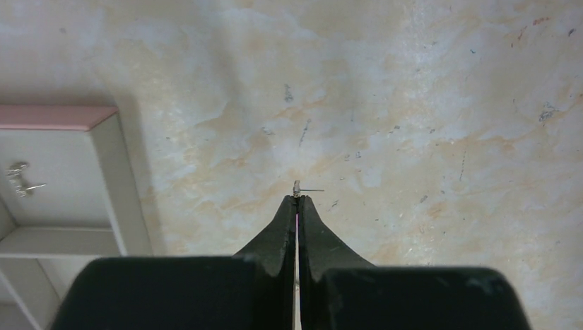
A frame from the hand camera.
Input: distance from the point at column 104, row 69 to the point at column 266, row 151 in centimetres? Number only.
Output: 9.8
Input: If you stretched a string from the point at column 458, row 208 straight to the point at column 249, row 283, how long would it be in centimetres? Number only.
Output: 21.5
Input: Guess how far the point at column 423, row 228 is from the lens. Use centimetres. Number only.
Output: 21.7
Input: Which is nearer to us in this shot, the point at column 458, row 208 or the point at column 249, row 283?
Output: point at column 249, row 283
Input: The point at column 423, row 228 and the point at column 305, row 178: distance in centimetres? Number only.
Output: 9.6
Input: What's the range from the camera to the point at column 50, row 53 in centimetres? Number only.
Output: 16.1
